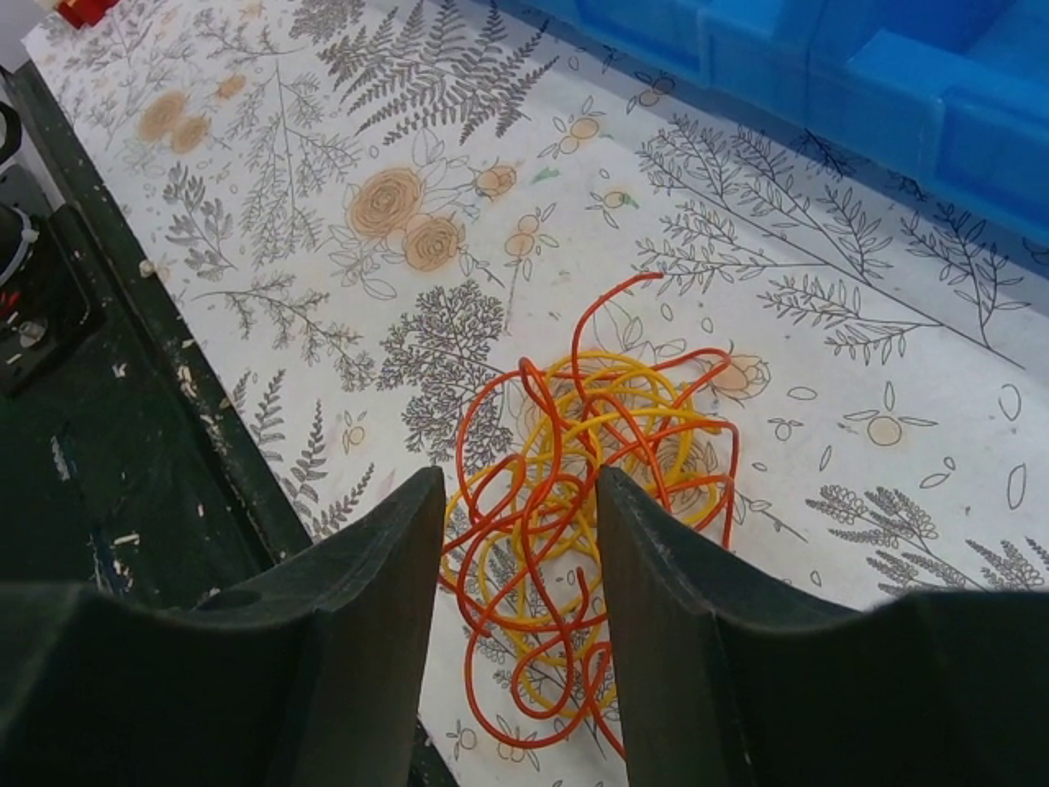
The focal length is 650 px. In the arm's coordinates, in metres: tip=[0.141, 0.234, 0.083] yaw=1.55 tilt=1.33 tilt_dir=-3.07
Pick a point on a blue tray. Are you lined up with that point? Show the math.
Blue tray: at (926, 86)
Where the gripper would land if lowered straight down: (598, 546)
Error right in the picture ≈ 0.109 m
Error up in the picture ≈ 0.098 m
Picture right, in the arm's axes = (cos(yaw), sin(yaw)) = (cos(1.55), sin(1.55)) = (0.021, 1.000)
Picture up, in the arm's axes = (-sin(yaw), cos(yaw)) = (-1.000, 0.021)
Move = error right · picture right + error up · picture up = 0.109 · (0.021, 1.000) + 0.098 · (-1.000, 0.021) = (-0.096, 0.111) m
Goal = tip + move = (0.141, 0.234) + (-0.096, 0.111) = (0.045, 0.345) m
Length of the move = √((-0.096)² + 0.111²) = 0.147 m
Lined up (within 0.02 m)? 0.147 ≥ 0.02, so no
